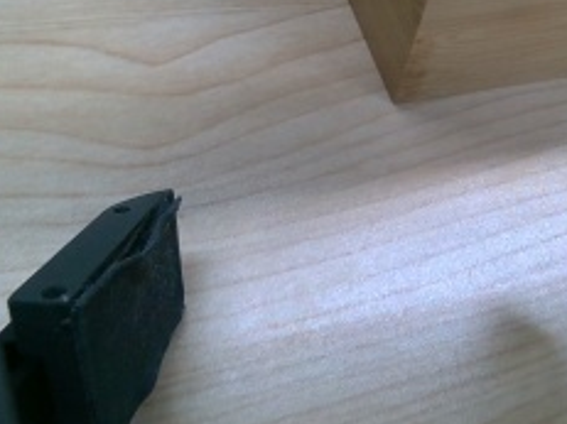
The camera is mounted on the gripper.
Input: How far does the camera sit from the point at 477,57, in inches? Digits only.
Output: 4.7
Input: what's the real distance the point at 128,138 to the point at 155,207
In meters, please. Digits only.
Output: 0.044
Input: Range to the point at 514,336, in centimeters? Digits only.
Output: 10.3
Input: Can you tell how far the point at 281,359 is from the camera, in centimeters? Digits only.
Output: 10.0
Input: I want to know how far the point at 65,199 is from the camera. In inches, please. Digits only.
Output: 4.5
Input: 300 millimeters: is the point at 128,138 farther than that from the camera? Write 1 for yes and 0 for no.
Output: 0
